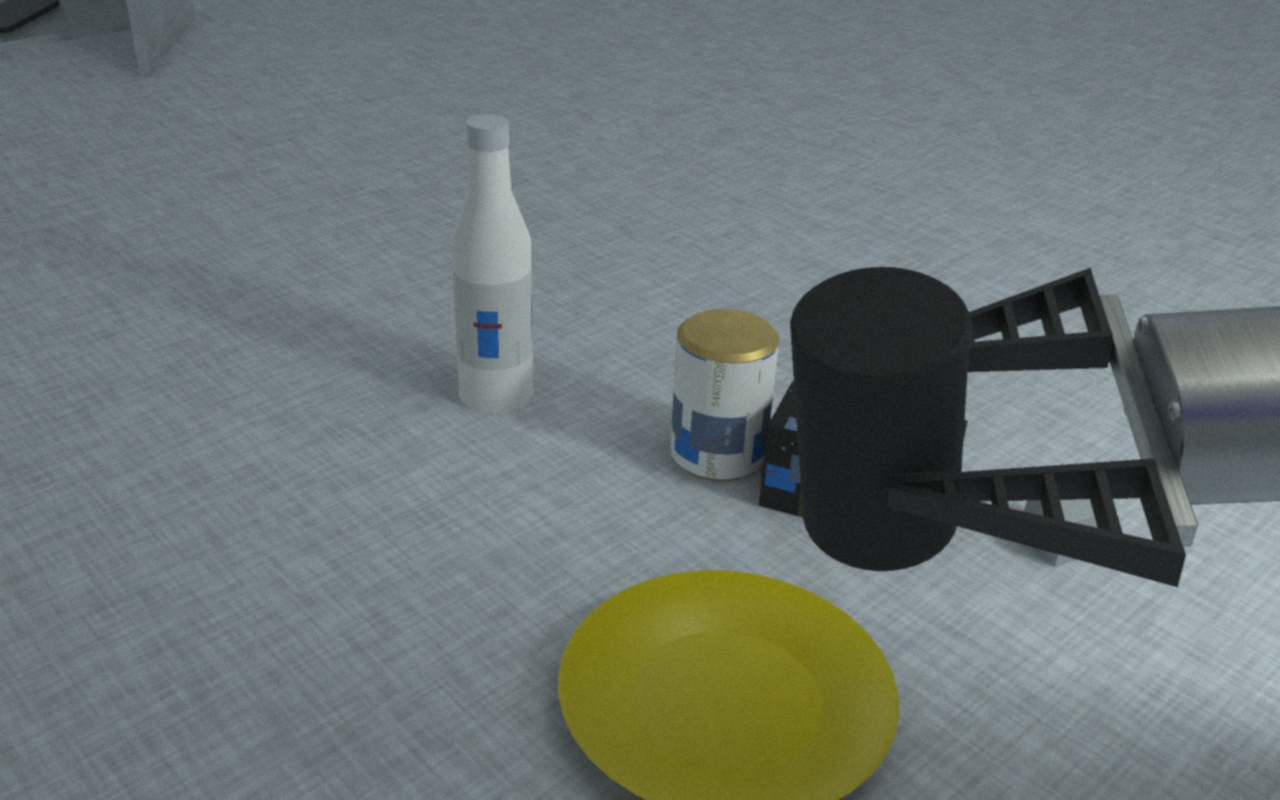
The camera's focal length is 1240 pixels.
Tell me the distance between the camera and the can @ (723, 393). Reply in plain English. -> Depth: 88.0 cm.
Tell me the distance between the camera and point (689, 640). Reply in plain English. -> Depth: 77.8 cm.
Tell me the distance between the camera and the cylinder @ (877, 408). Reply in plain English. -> Depth: 31.5 cm.
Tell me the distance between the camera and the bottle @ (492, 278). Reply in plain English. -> Depth: 92.8 cm.
